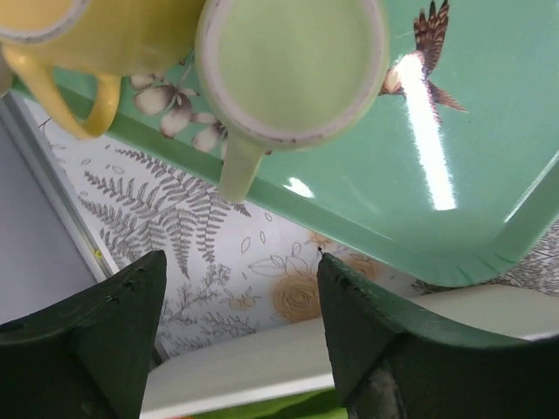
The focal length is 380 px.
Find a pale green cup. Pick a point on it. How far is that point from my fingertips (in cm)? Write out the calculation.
Where the fingertips would meet: at (240, 260), depth ≈ 14.9 cm
Pale green cup: at (291, 54), depth ≈ 11.7 cm
Ahead = object depth − fingertip depth = 11.7 − 14.9 = -3.2 cm
Right of the fingertips ≈ 1.6 cm
Down from the fingertips ≈ -6.8 cm
Straight-line distance = √(ahead² + right² + down²) = √((-3.2)² + 1.6² + (-6.8)²) = 7.7 cm
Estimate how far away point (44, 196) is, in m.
0.317
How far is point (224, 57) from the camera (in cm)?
11.8
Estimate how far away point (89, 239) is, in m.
0.321
